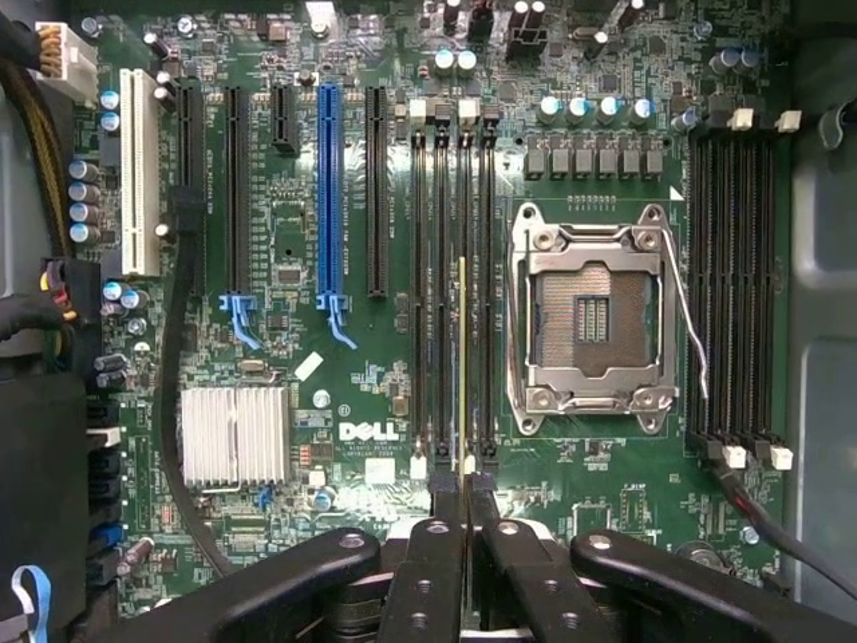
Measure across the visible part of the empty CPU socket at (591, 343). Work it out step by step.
Real size ≈ 8.3 cm
Edges: (590, 226), (592, 415)
Size in pixels = √((592 − 590)² + (415 − 226)²) = 189 px
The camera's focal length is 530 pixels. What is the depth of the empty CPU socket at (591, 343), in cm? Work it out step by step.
Depth = focal length × real size ÷ size in pixels = 530 × 8.3 ÷ 189 = 23.3 cm
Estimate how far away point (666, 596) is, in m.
0.087
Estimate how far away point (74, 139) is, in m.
0.231
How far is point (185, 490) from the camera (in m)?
0.234
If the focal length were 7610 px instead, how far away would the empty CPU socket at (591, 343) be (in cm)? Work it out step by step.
Depth = focal length × real size ÷ size in pixels = 7610 × 8.3 ÷ 189 = 334.2 cm
